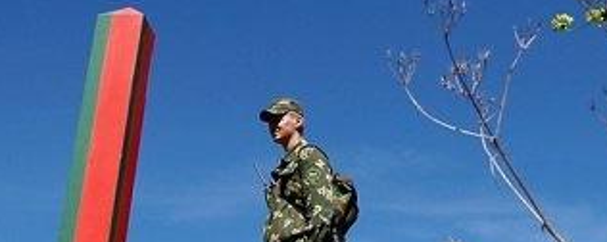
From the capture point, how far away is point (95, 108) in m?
8.98

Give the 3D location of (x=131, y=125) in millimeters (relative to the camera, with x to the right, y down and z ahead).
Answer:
(-1299, 40, 9002)

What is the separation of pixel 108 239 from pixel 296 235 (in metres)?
1.36

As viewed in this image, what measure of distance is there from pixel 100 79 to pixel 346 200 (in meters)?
2.09

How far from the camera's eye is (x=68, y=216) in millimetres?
8688

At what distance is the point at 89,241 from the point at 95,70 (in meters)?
1.35

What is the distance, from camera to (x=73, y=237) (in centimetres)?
861

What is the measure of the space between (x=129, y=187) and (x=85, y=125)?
565 millimetres

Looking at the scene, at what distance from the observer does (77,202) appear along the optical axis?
343 inches

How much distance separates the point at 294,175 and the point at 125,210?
52.4 inches

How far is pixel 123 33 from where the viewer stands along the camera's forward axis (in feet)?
29.9

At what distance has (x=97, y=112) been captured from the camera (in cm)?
897

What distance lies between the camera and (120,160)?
28.8 feet

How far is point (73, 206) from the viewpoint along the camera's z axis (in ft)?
28.5

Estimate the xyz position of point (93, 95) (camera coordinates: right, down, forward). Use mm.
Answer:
(-1586, -193, 9025)

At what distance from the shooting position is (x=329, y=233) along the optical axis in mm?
8451

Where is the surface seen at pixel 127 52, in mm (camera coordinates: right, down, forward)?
(-1331, -517, 9059)
